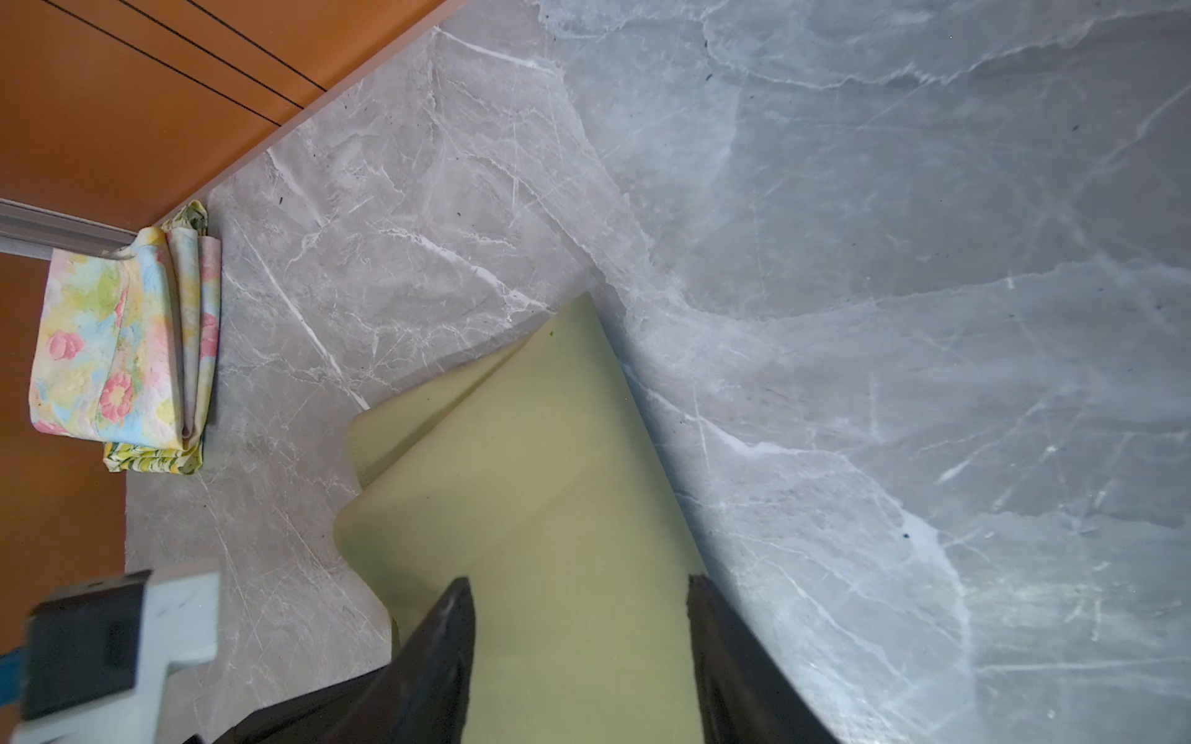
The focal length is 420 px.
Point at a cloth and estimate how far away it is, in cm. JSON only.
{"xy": [121, 380], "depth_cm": 39.9}
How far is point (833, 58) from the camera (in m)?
0.183
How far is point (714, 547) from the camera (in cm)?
19.3
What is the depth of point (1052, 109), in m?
0.150
